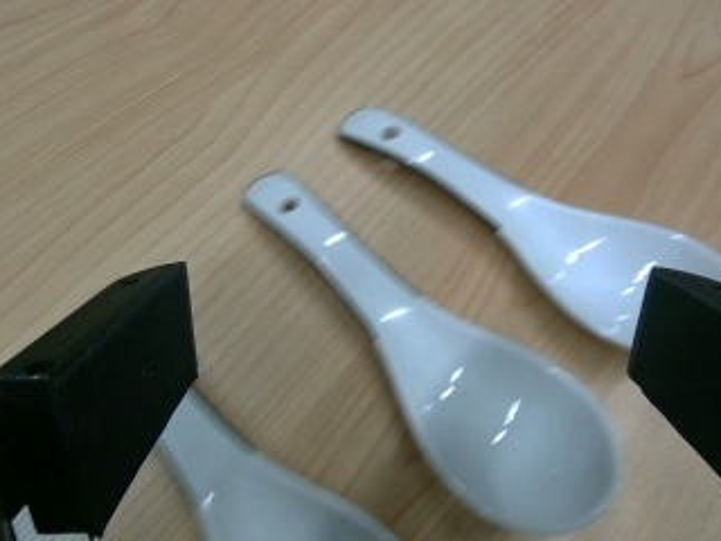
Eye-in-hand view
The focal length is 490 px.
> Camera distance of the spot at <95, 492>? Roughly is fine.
6cm.
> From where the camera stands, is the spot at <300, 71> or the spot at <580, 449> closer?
The spot at <580, 449>.
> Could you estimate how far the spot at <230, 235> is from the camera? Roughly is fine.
16cm.
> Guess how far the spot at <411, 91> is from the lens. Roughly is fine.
19cm.
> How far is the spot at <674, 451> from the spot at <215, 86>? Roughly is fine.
20cm.
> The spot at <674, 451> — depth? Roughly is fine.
14cm.
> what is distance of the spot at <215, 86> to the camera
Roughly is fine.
19cm.
